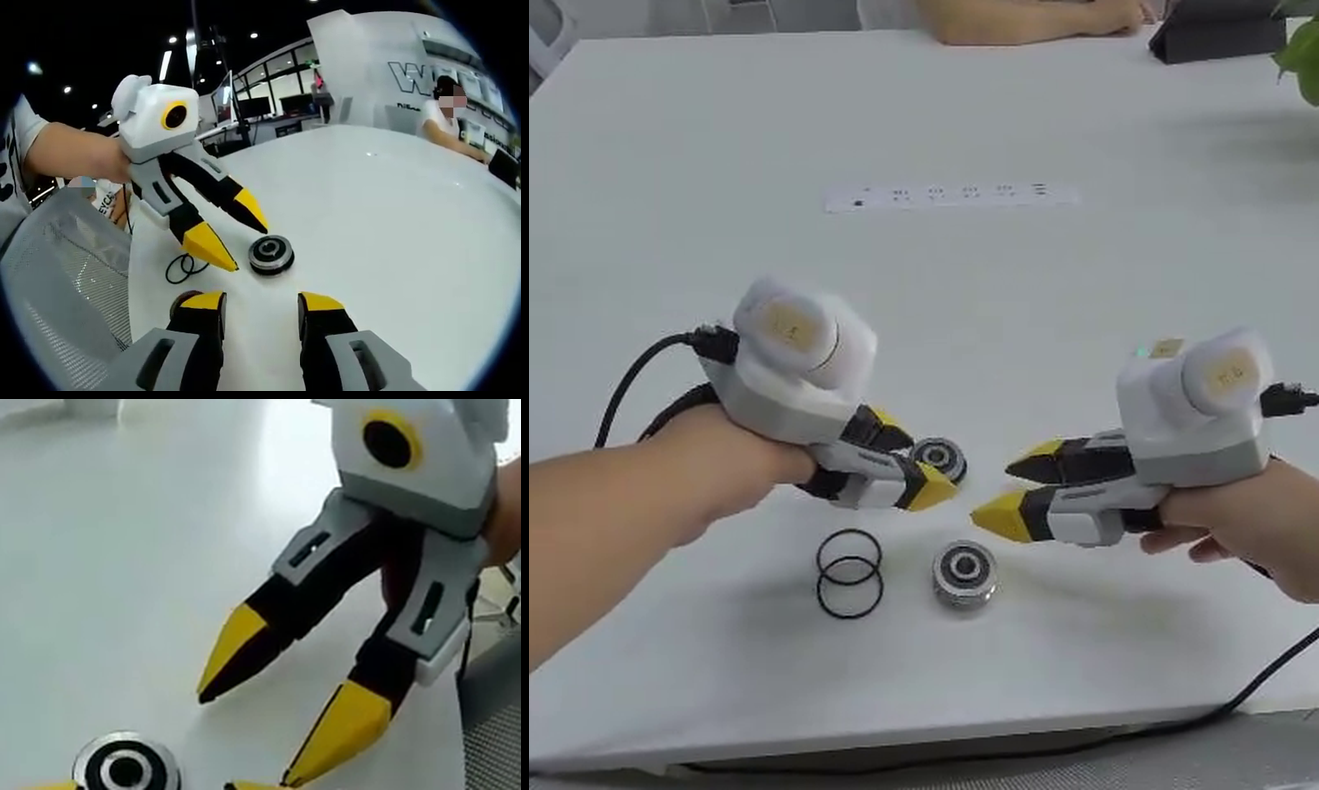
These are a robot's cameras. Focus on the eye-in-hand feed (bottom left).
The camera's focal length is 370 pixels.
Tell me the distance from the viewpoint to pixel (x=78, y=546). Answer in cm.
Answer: ~26.3 cm.
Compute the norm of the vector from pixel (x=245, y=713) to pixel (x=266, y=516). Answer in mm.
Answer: ~244 mm.
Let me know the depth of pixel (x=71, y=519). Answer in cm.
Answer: ~29.5 cm.
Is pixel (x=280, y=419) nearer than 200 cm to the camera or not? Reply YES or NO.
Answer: YES.
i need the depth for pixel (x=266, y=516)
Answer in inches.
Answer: ~15.0 in.
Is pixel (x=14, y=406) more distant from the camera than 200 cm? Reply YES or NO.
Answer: NO.
